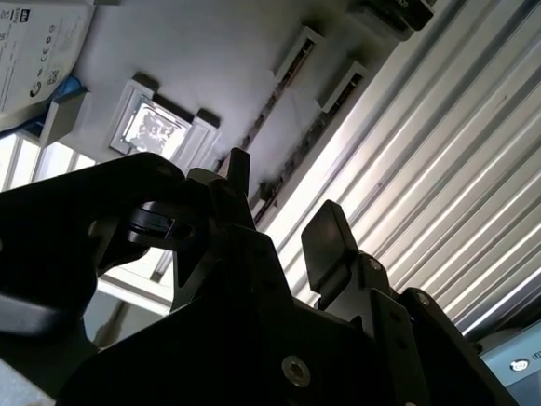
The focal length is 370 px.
Out of the spot at <207, 126> and the spot at <364, 179>, closest to the camera is the spot at <207, 126>.
The spot at <446, 211> has a depth from the camera of 0.304 m.
Between the spot at <163, 289> and the spot at <368, 142>, the greater distance from the camera belongs to the spot at <163, 289>.
The nearer to the camera, of the spot at <353, 303> and the spot at <281, 310>, is the spot at <281, 310>.
